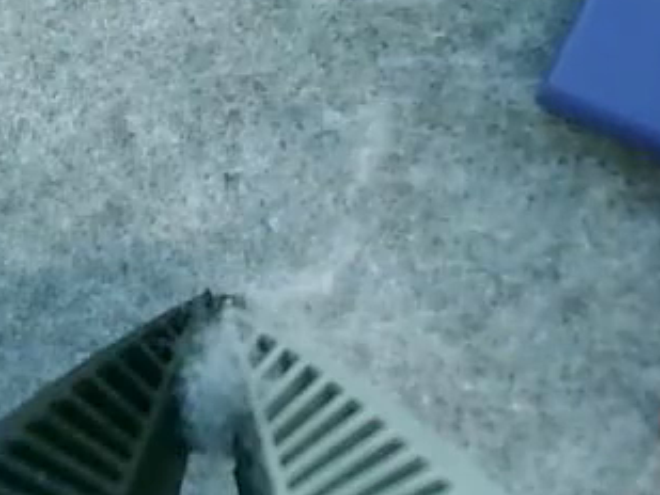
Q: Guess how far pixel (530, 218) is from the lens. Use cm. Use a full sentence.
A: The distance between the camera and pixel (530, 218) comes out to 13.1 centimetres.
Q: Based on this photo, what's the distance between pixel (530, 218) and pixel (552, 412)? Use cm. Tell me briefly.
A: From pixel (530, 218) to pixel (552, 412) it is 2.5 centimetres.
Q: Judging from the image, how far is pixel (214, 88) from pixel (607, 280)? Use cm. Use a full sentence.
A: Measured in 3D, the distance from pixel (214, 88) to pixel (607, 280) is 5.9 centimetres.
